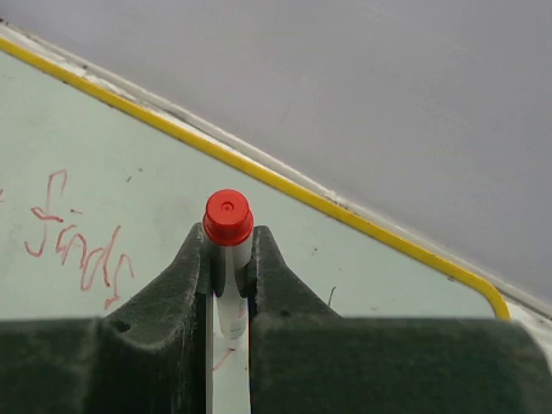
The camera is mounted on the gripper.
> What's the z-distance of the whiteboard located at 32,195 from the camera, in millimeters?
230 millimeters
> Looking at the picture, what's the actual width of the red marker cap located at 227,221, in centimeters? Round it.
1 centimeter
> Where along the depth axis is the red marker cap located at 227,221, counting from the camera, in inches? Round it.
4 inches
